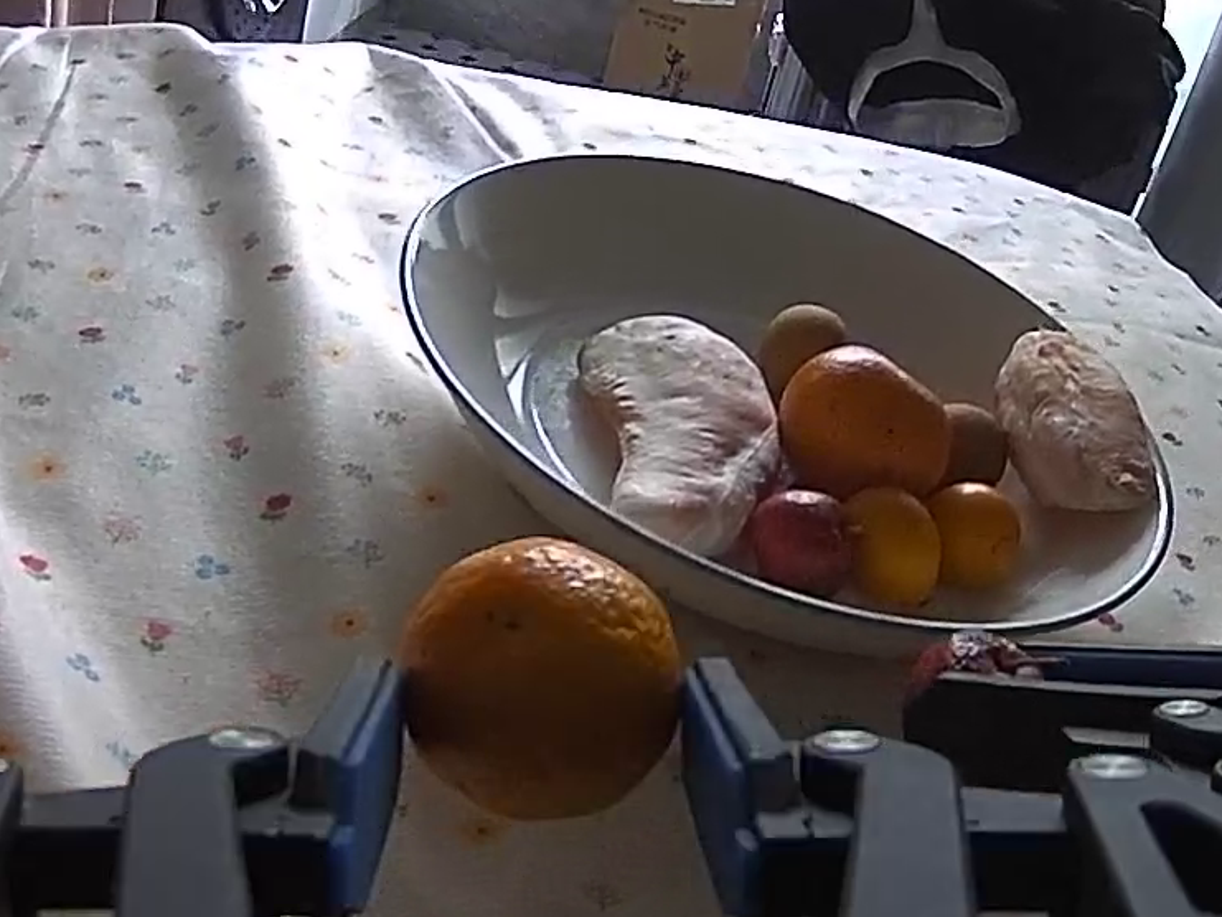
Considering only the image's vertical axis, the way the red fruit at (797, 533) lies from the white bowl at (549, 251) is down.
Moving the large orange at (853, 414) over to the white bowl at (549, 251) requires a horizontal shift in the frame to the left.
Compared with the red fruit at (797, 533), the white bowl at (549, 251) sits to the left in the photo.
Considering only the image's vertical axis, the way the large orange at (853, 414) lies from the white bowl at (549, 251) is down.
